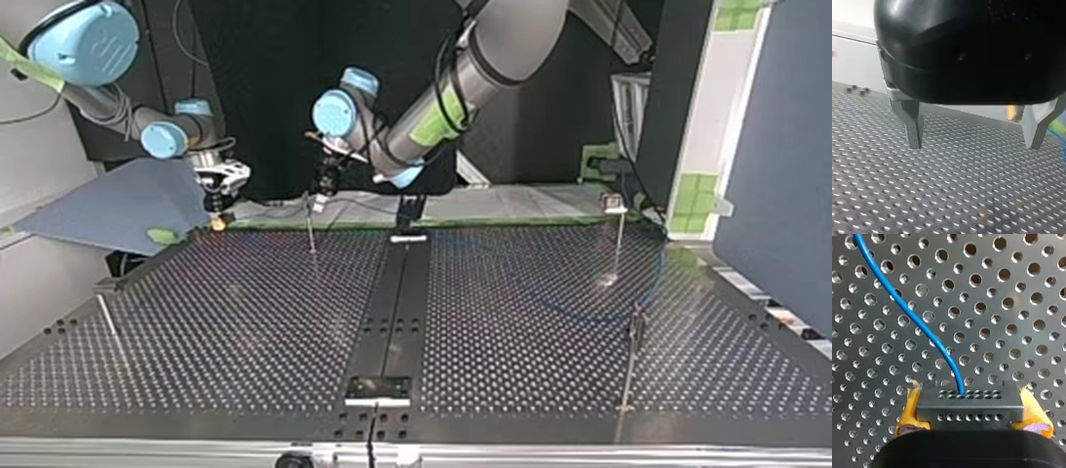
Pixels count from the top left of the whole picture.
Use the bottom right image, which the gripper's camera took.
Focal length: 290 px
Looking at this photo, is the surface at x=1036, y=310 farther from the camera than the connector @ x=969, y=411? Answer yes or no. yes
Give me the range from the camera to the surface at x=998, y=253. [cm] ~20cm
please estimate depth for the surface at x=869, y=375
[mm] ~255mm
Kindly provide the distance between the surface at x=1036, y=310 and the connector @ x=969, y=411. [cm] ~12cm
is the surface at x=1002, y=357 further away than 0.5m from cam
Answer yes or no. no
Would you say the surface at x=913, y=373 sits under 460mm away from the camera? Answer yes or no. yes
